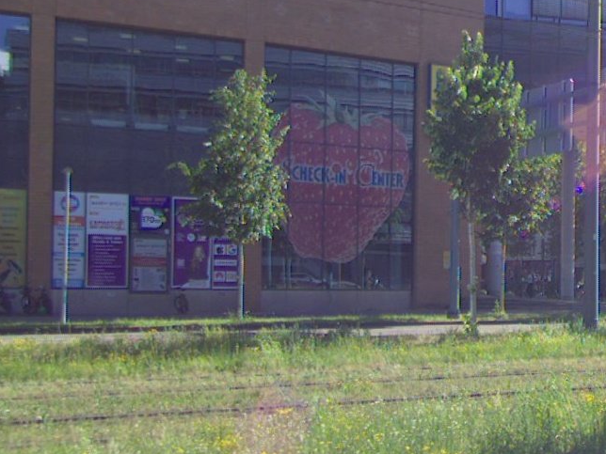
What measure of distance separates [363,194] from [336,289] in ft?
13.3

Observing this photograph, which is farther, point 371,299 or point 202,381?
point 371,299

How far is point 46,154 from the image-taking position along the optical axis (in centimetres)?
3620

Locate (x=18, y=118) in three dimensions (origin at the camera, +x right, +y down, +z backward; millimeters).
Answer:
(-9975, -3700, -36266)

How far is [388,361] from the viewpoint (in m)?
15.0

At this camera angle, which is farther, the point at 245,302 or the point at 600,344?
the point at 245,302

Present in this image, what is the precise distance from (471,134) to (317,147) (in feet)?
65.6

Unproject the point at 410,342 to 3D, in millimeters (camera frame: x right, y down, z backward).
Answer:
(2159, 2219, -18374)

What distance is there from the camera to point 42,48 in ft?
119

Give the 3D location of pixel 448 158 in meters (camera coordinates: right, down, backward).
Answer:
(3.21, -1.45, -20.21)

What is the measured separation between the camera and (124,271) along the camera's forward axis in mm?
36996

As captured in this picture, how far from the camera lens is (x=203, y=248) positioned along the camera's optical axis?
37763mm

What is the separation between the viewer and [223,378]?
13.3 meters

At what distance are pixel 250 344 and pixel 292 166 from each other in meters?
22.9

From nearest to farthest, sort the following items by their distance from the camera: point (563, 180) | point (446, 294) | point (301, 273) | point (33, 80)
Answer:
1. point (446, 294)
2. point (33, 80)
3. point (301, 273)
4. point (563, 180)

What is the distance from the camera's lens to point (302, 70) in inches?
1743

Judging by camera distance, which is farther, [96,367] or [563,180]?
[563,180]

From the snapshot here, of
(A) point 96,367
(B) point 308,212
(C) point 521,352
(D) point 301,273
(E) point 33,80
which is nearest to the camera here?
(A) point 96,367

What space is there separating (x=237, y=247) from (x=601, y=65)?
12.7 meters

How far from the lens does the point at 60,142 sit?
1439 inches

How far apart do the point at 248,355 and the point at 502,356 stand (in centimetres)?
429

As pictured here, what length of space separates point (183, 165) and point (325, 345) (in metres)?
15.7

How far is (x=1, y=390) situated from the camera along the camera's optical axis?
12.3 metres
